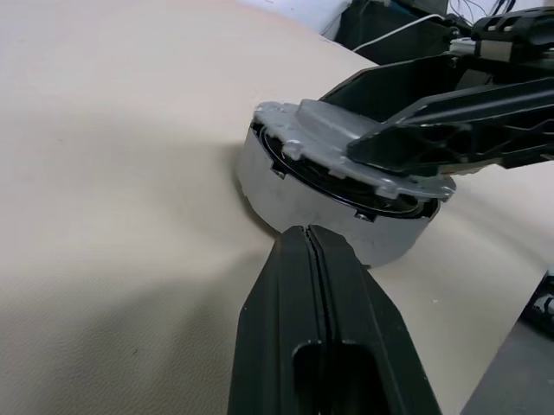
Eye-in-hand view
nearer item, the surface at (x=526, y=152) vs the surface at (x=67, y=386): The surface at (x=67, y=386).
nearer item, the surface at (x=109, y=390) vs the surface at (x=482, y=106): The surface at (x=109, y=390).
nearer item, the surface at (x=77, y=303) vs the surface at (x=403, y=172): The surface at (x=77, y=303).
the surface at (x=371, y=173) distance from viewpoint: 11.7 centimetres.
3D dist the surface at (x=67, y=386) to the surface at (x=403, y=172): 11.6 centimetres.
